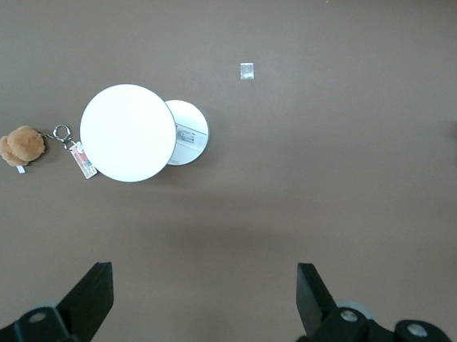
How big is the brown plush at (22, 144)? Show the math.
Actual span ≈ 7.5 cm
Opposite edges: (3, 157), (40, 134)
Span in the image = √((40 - 3)² + (157 - 134)²) = 44 px
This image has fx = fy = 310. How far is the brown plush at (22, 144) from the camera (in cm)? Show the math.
Depth = focal length × actual span / span in the image = 310 × 7.5 / 44 = 52.8 cm
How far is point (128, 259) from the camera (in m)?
0.62
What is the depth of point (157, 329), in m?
0.63
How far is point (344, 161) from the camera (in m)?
0.60
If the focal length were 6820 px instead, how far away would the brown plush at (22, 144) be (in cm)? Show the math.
Depth = focal length × actual span / span in the image = 6820 × 7.5 / 44 = 1162.5 cm
